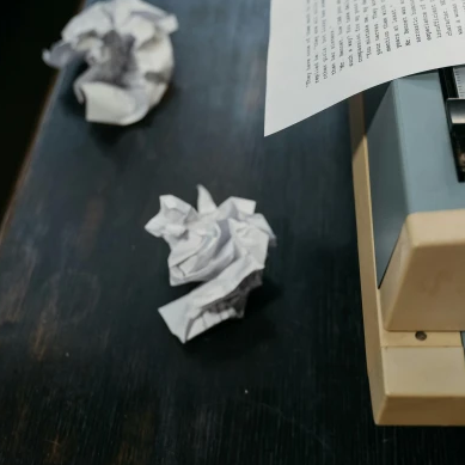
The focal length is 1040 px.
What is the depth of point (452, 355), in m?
0.69
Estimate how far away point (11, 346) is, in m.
0.78
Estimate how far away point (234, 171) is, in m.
0.86
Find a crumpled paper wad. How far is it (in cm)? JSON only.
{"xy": [210, 258], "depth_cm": 78.8}
